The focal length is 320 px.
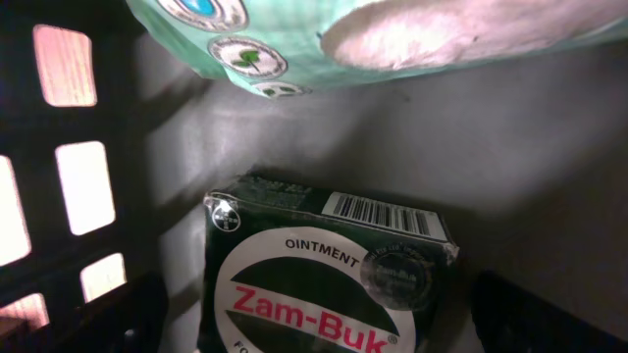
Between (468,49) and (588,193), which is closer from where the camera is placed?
(468,49)

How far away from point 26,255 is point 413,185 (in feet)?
0.327

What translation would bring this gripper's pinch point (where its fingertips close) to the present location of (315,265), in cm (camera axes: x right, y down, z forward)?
(0.1, -1.1, -1.4)

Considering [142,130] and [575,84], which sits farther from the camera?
[142,130]

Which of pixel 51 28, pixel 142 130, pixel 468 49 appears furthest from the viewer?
pixel 142 130

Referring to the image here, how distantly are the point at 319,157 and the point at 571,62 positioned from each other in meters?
0.067

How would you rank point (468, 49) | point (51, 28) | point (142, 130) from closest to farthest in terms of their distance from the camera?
point (468, 49)
point (51, 28)
point (142, 130)

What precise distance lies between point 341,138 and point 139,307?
0.072 m

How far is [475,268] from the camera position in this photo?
92 mm

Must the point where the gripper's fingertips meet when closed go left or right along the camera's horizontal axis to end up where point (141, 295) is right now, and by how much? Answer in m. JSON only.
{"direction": "left", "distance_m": 0.046}

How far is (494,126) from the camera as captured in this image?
8.3cm

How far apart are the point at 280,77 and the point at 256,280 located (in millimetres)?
55

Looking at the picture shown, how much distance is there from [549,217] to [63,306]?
0.433 feet

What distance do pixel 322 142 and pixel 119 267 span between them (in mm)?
74

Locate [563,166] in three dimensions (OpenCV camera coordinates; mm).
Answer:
(64, -3, 81)

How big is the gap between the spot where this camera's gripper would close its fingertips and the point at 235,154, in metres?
0.048

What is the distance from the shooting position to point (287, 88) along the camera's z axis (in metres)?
0.071

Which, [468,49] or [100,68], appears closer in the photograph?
[468,49]

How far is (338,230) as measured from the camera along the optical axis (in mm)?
78

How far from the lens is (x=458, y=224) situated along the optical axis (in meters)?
0.091

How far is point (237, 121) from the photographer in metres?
0.099

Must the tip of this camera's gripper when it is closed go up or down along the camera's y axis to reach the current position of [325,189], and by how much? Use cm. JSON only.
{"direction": "up", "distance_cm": 3.0}

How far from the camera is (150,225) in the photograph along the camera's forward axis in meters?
0.107

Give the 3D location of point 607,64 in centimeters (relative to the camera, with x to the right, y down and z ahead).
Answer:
(6.9, -2.7, 7.4)

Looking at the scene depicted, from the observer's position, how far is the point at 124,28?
8.9 cm

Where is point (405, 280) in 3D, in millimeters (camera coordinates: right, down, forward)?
(21, 25, 76)

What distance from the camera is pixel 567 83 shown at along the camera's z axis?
0.252ft
